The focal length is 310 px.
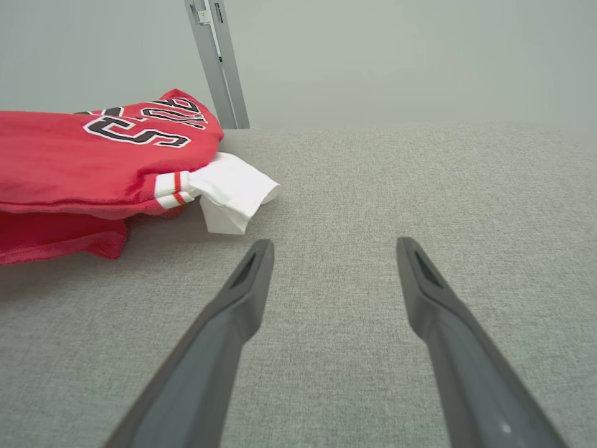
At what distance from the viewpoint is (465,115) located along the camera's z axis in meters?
0.700

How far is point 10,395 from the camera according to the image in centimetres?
17.0

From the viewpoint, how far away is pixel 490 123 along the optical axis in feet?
1.253

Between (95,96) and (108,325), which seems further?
(95,96)

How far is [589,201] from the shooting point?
234 mm

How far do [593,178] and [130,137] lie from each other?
1.342ft

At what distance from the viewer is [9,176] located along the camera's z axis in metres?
0.177

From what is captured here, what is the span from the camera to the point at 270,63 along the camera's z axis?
0.680m

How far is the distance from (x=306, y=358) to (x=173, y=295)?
0.097 m

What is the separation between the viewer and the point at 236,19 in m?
0.634

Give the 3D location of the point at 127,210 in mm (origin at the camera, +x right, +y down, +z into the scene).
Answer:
(-102, -8, 191)

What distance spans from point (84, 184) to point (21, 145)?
5.6 cm

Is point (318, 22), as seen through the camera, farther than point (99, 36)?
No

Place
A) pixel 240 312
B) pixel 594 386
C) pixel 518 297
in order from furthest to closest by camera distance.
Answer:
pixel 518 297
pixel 594 386
pixel 240 312

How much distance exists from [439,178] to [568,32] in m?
0.630

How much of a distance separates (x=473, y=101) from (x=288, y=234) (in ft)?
2.226

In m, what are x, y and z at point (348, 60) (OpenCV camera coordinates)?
(0.109, -0.355, 0.657)

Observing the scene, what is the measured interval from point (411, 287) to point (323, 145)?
29.3 centimetres

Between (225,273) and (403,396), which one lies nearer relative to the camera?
(403,396)

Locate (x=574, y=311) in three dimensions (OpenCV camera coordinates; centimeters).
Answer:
(16.1, 5.1, 16.3)

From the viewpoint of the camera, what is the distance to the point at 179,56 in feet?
2.272

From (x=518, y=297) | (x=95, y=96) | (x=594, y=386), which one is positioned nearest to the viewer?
(x=594, y=386)

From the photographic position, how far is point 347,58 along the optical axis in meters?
0.656
